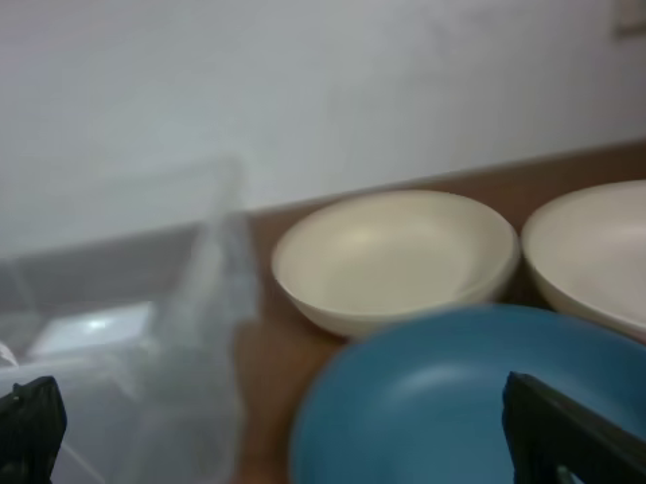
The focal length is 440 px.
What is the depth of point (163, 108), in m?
0.587
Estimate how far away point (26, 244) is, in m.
0.472
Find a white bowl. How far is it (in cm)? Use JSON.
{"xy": [399, 254], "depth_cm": 44.7}
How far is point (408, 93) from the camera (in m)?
0.550
